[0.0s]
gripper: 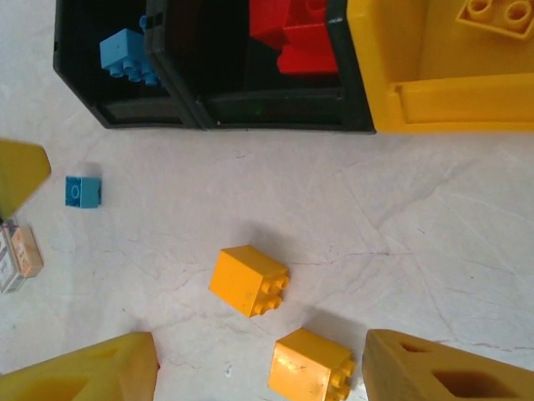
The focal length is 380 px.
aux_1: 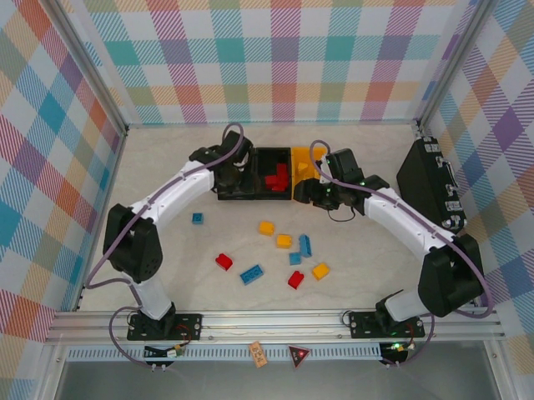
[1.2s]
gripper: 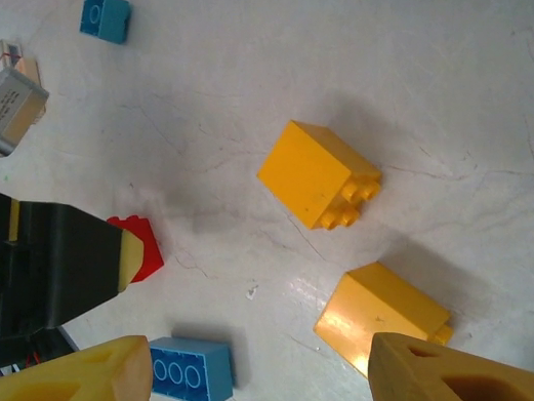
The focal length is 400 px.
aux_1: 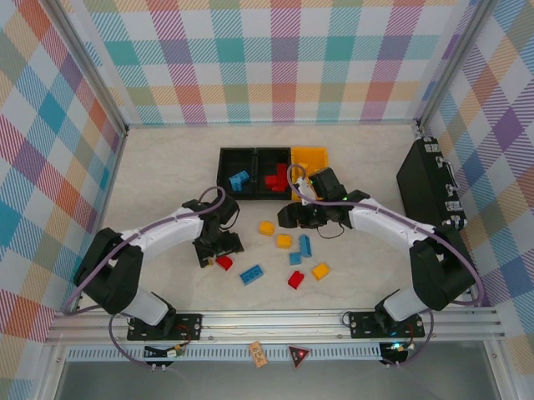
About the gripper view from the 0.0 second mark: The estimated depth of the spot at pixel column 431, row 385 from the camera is 6.5 centimetres.
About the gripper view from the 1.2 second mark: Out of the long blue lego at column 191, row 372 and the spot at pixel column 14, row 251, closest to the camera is the spot at pixel column 14, row 251.
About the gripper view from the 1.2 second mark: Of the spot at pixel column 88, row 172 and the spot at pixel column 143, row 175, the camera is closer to the spot at pixel column 143, row 175.
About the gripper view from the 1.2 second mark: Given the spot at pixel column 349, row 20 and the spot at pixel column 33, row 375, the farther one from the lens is the spot at pixel column 349, row 20.
